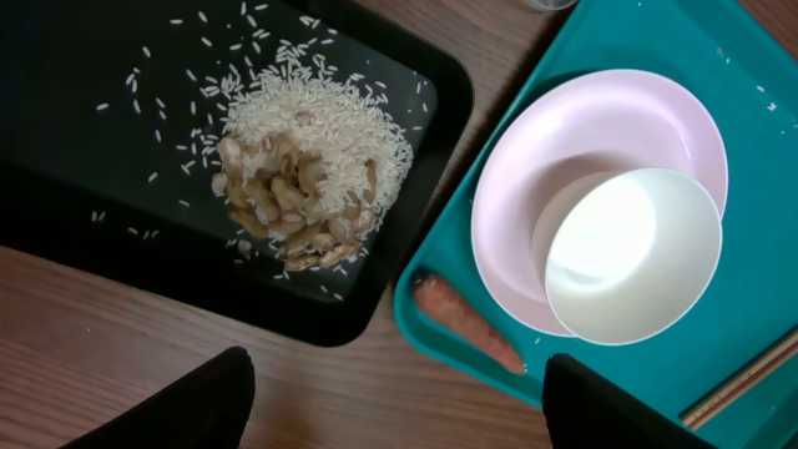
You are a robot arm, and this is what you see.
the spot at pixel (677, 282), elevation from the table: 42 mm.
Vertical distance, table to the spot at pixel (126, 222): 0 mm.
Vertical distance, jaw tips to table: 181 mm.
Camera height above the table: 262 mm.
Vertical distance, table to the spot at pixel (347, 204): 17 mm.
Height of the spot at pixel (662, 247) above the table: 25 mm.
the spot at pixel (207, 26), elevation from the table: 0 mm.
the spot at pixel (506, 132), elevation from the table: 18 mm.
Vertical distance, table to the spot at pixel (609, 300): 21 mm.
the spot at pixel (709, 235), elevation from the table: 52 mm.
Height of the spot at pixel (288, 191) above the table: 28 mm.
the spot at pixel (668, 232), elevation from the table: 27 mm.
